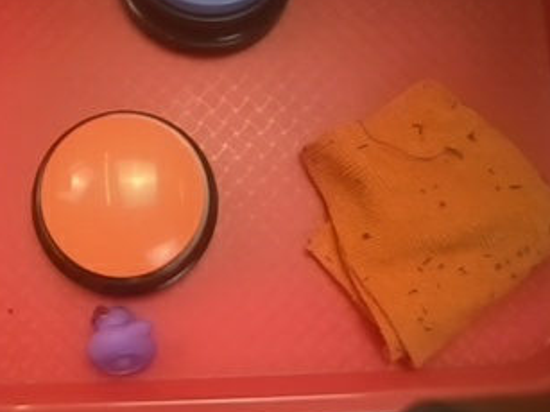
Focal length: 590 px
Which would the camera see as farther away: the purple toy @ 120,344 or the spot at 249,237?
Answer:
The spot at 249,237
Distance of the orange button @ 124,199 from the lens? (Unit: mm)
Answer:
Approx. 252 millimeters
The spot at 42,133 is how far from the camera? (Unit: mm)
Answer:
Approx. 280 millimeters
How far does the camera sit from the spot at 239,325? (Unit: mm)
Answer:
Approx. 284 millimeters
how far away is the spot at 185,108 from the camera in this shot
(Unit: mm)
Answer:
Approx. 297 millimeters
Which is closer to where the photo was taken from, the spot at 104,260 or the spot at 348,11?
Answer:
The spot at 104,260
